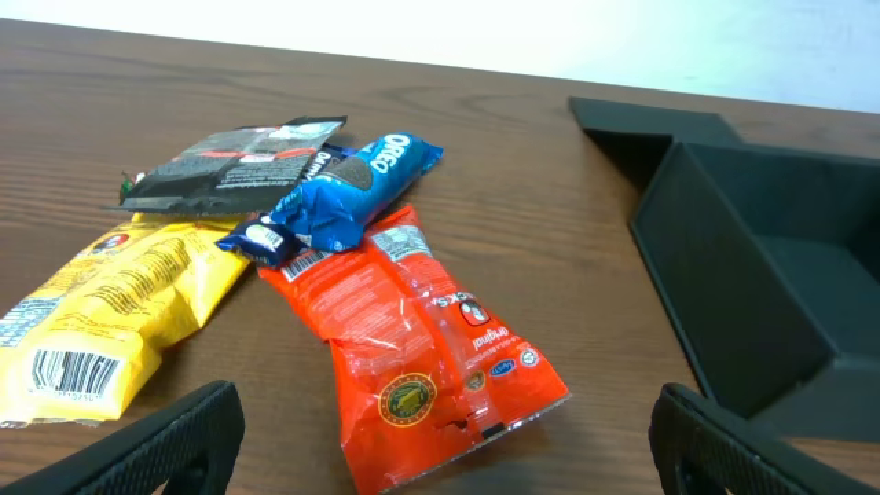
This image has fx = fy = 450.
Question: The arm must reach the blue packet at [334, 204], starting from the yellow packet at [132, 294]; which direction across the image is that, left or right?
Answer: right

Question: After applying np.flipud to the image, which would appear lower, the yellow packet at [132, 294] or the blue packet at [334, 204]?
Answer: the blue packet

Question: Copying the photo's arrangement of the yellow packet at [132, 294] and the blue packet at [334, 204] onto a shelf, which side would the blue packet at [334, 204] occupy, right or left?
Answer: right

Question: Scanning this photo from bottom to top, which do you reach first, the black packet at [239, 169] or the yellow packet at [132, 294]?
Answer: the yellow packet

